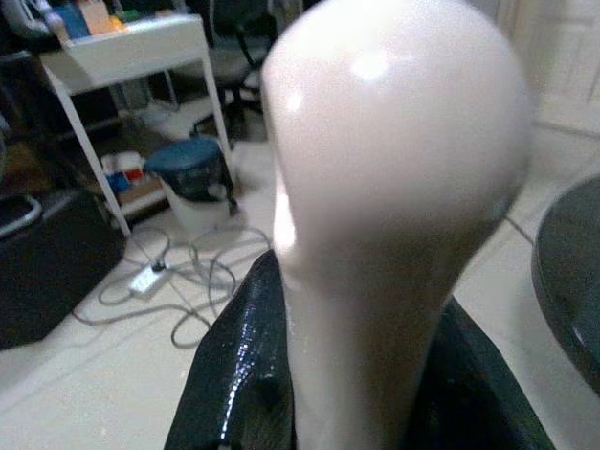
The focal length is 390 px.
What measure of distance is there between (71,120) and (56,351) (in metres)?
0.629

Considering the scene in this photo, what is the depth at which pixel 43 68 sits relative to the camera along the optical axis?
1040 mm

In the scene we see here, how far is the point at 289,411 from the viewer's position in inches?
2.59

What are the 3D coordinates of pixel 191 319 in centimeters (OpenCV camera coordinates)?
(-28.6, 24.9, 104.1)

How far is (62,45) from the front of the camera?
1.037m

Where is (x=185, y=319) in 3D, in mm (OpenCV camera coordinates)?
(-304, 250, 1043)

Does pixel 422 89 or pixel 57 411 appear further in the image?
pixel 57 411

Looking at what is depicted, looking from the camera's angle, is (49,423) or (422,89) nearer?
(422,89)

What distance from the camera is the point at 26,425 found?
86.3 centimetres

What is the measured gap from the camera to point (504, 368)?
7.9cm

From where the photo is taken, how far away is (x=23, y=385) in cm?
93.8

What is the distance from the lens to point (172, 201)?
126.4cm

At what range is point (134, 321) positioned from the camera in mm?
1054

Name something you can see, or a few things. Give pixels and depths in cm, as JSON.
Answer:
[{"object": "handle", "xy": [396, 160], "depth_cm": 5.5}]

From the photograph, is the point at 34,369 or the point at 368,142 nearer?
the point at 368,142

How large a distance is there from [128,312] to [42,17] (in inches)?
32.56

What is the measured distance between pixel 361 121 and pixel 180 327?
1.059m

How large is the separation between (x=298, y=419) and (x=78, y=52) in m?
1.263
